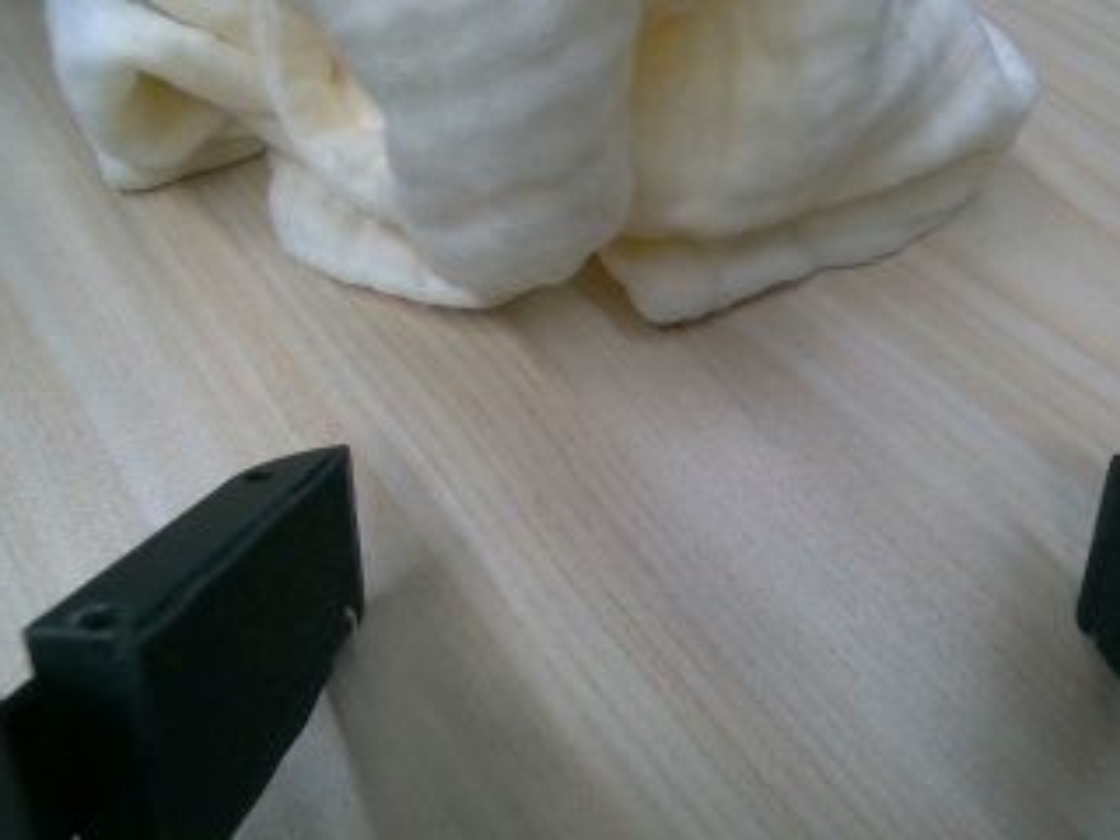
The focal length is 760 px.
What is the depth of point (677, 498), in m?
0.107
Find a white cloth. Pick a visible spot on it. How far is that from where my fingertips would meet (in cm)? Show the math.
Where the fingertips would meet: pixel (702, 478), depth ≈ 11.2 cm
White cloth: pixel (729, 145), depth ≈ 9.9 cm
Ahead = object depth - fingertip depth = 9.9 - 11.2 = -1.3 cm
Right of the fingertips ≈ 0.3 cm
Down from the fingertips ≈ -4.4 cm
Distance = sqrt(ahead^2 + right^2 + down^2) = sqrt((-1.3)^2 + 0.3^2 + (-4.4)^2) = 4.6 cm
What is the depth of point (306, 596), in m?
0.073
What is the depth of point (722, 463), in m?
0.109
